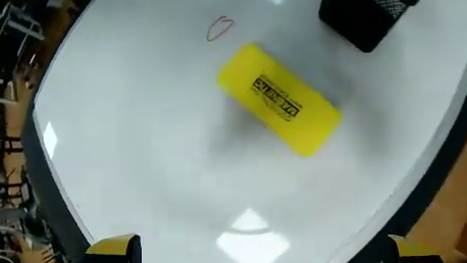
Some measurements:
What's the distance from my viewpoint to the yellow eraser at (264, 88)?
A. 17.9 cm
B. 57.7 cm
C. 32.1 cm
A. 17.9 cm
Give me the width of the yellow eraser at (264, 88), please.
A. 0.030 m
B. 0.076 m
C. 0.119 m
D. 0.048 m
D. 0.048 m
